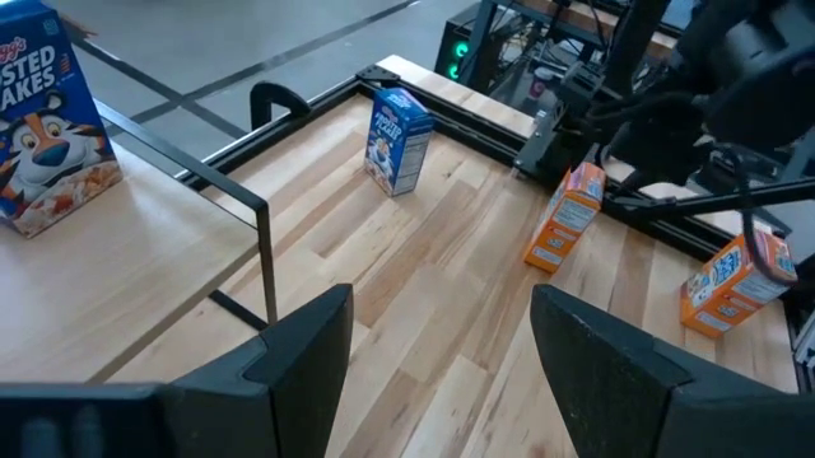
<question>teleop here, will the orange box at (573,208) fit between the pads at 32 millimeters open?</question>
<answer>No</answer>
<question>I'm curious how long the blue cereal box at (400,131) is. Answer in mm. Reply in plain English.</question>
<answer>About 137 millimeters.</answer>
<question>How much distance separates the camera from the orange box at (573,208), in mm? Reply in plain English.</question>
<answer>Its depth is about 456 millimeters.</answer>
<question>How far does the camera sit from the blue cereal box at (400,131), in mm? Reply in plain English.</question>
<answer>I'd estimate 501 millimeters.</answer>
